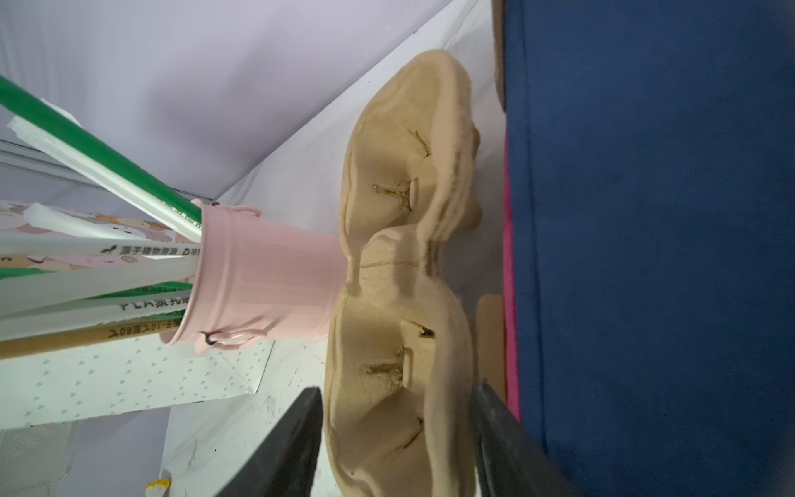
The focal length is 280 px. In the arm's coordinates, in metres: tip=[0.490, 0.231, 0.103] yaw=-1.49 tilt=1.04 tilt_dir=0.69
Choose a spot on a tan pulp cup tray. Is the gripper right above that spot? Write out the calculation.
Tan pulp cup tray: at (398, 365)
Spot straight below the gripper: (427, 390)
Offset right in the image ≈ -0.053 m
Offset up in the image ≈ 0.003 m
Image right, in the arm's axes = (cos(yaw), sin(yaw)) = (cos(-1.49), sin(-1.49)) = (0.081, -0.997)
Image up, in the arm's axes = (-sin(yaw), cos(yaw)) = (0.997, 0.081)
Move = offset right × image right + offset up × image up = -0.053 × (0.081, -0.997) + 0.003 × (0.997, 0.081) = (-0.001, 0.053) m
New position = tip + move = (0.490, 0.231) + (-0.001, 0.053) = (0.489, 0.284) m
Length of the move = √((-0.001)² + 0.053²) = 0.053 m
Lined up (within 0.02 m)? 0.053 ≥ 0.02, so no
